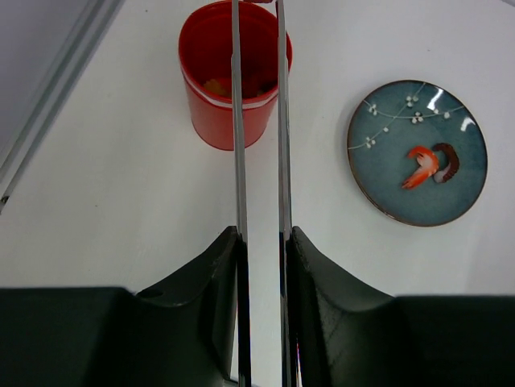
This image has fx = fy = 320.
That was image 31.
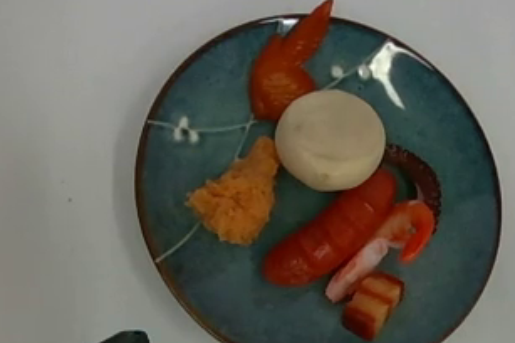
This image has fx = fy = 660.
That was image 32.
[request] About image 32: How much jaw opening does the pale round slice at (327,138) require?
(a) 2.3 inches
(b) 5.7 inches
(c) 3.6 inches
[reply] a
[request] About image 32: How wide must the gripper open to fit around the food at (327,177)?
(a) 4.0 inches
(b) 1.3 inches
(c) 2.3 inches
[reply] c
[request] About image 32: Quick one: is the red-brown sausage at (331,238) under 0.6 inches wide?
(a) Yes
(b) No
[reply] b
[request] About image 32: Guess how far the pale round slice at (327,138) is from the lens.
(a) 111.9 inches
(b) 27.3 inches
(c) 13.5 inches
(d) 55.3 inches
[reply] c
